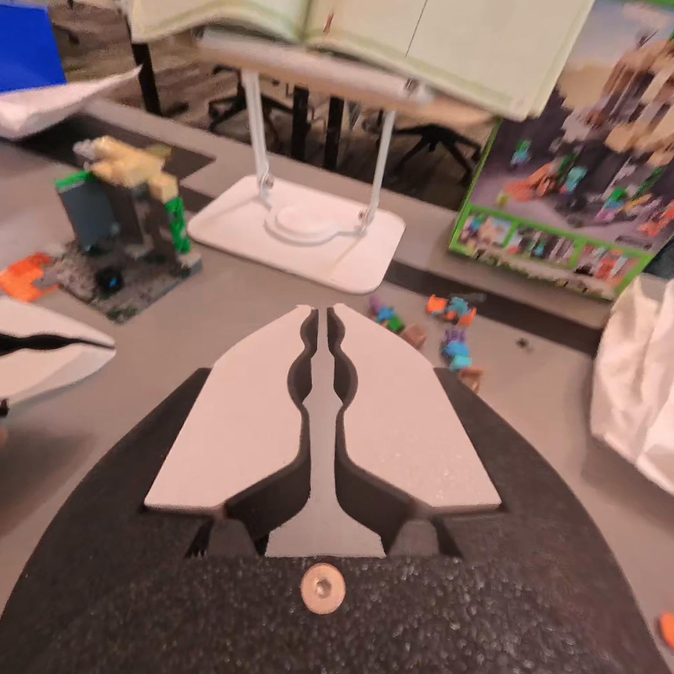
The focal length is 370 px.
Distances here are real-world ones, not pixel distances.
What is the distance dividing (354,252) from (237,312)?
153 mm

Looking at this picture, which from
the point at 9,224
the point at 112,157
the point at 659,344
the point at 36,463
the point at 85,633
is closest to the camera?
the point at 85,633

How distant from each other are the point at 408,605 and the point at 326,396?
23.9 centimetres

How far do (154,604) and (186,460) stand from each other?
2.6 cm

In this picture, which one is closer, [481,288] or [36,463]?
[36,463]

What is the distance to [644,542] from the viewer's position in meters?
0.249

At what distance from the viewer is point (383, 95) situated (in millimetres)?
281

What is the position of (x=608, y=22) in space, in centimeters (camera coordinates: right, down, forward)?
(20.7, -24.3, 28.6)

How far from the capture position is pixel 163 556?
0.056m

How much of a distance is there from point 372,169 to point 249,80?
1.984 meters

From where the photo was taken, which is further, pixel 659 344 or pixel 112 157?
pixel 659 344

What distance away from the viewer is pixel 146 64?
6.641 ft

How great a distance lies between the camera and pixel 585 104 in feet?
1.051

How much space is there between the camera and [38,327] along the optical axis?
0.181 m

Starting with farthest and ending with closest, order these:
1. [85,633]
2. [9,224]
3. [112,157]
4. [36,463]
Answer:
[9,224] → [112,157] → [36,463] → [85,633]

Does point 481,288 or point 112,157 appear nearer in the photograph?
point 112,157

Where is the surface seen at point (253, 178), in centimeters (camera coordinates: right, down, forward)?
(-11.6, -21.8, 49.0)

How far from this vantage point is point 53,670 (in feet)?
0.137

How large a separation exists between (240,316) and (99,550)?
28.2 centimetres

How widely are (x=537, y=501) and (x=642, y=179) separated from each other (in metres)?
0.404

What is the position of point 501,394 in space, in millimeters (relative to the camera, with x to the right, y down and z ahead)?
(136, 47, 313)

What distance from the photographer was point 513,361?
339 millimetres

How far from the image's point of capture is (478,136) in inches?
106.60
